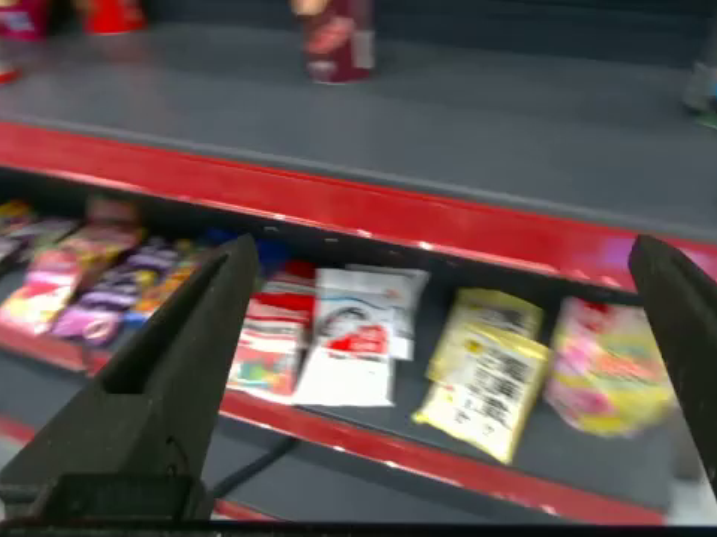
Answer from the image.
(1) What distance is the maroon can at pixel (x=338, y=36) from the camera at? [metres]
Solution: Maybe 0.466 meters.
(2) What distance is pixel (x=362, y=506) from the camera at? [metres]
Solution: Maybe 1.003 meters.
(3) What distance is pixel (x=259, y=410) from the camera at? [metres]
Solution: Maybe 0.733 meters.
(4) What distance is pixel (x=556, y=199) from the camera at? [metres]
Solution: Maybe 0.328 meters.
